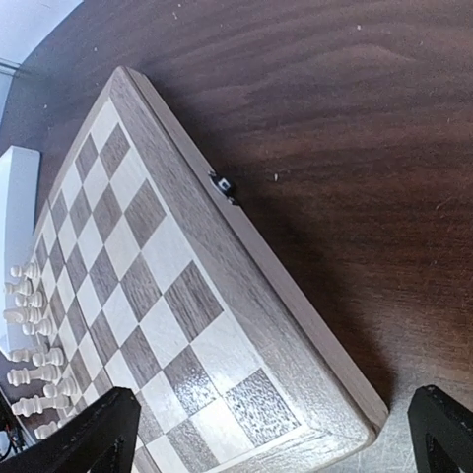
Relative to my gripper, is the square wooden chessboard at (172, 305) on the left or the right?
left
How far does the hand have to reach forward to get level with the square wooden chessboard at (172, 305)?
approx. 0.075 meters
